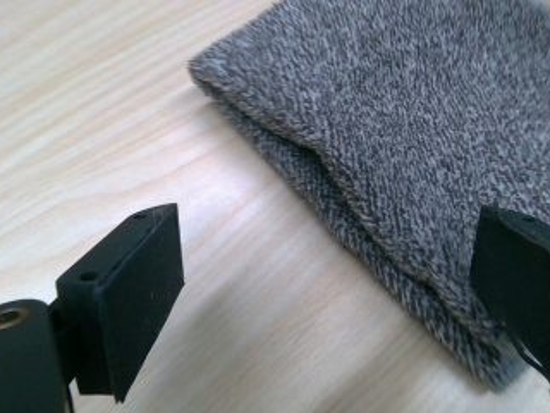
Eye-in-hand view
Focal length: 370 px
farther from lens, the spot at (317, 207) or the spot at (162, 279): The spot at (317, 207).
Euclidean the spot at (516, 126)–the spot at (308, 308): 99 millimetres.
the spot at (162, 279) to the spot at (303, 145) straight line: 63 millimetres.
depth reading for the spot at (95, 110): 152 millimetres.
depth reading for the spot at (81, 205): 132 millimetres.
depth reading for the spot at (516, 126): 129 millimetres.
camera-to-spot at (308, 308) distance: 114 millimetres.
the spot at (303, 145) z distance from camera: 123 millimetres.
